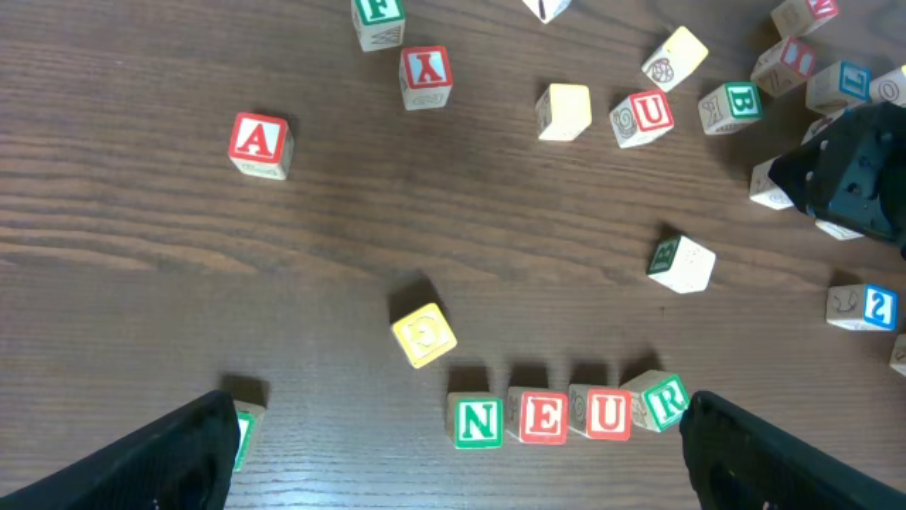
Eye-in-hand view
To crop this photo so the block at pixel (x=422, y=332) is cut out but the yellow cube at pixel (x=564, y=104) stays in, which side should be trimmed: right or left? Left
Measured horizontally, which is nearer the left border of the photo: the yellow cube at pixel (x=564, y=104) or the block at pixel (x=422, y=332)? The block
